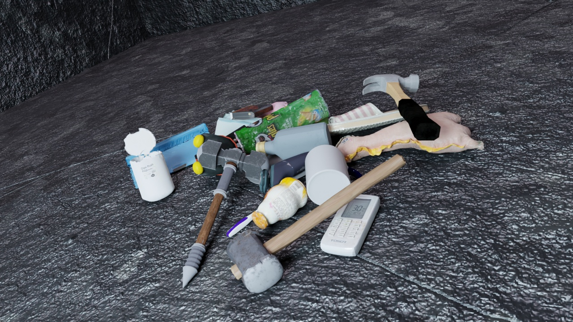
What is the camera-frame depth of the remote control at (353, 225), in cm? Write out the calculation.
Opposite edges: (363, 194), (336, 255)
Real span parallel to the image plane ≈ 10.9 cm
Span in pixels = √((363 - 336)² + (255 - 194)²) = 67 px
Focal length ≈ 410 px
Distance = focal length × real span / span in pixels = 410 × 10.9 / 67 = 66.7 cm
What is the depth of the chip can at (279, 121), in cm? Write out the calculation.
Opposite edges: (238, 147), (326, 103)
Real span parallel to the image plane ≈ 23.0 cm
Span in pixels = √((326 - 238)² + (147 - 103)²) = 98 px
Distance = focal length × real span / span in pixels = 410 × 23.0 / 98 = 96.2 cm
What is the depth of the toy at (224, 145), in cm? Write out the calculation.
Opposite edges: (193, 145), (236, 145)
Real span parallel to the image plane ≈ 10.1 cm
Span in pixels = 236 - 193 = 43 px
Distance = focal length × real span / span in pixels = 410 × 10.1 / 43 = 96.3 cm
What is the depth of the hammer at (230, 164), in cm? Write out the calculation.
Opposite edges: (203, 143), (184, 286)
Real span parallel to the image plane ≈ 27.2 cm
Span in pixels = √((203 - 184)² + (286 - 143)²) = 144 px
Distance = focal length × real span / span in pixels = 410 × 27.2 / 144 = 77.4 cm
